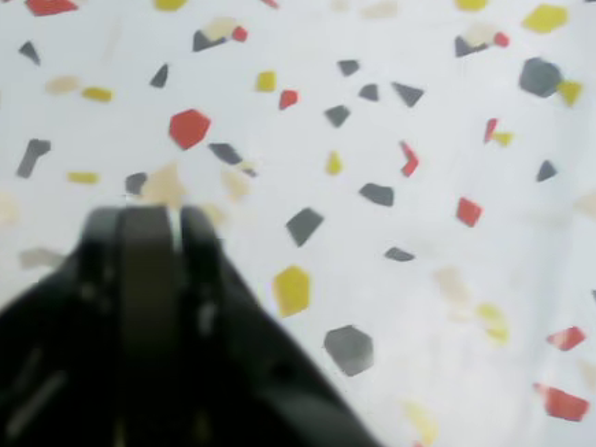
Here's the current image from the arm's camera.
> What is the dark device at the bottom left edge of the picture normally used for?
Gripping and picking up objects
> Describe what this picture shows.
A dark, blurry gripper reaches in from the bottom left over a white surface patterned with scattered grey, red, yellow and beige chips.
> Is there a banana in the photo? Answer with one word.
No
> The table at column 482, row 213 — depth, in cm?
24.2
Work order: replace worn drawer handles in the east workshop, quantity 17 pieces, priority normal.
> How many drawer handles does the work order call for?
17 pieces
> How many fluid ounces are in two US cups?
16 fluid ounces
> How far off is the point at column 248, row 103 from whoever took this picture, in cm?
24.7
